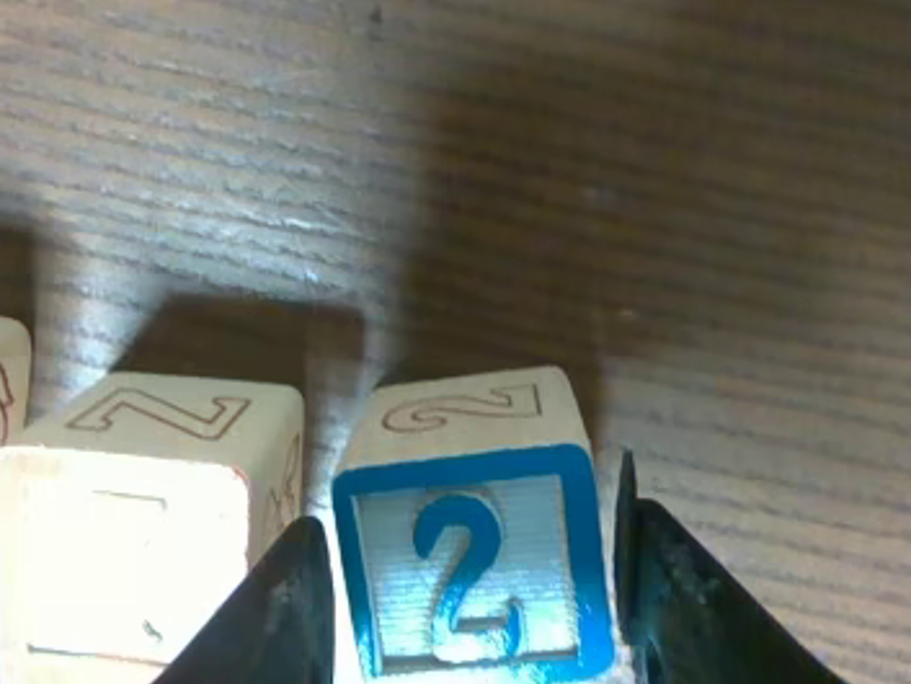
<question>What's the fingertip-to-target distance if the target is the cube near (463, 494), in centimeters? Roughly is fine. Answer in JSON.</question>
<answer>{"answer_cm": 1}</answer>
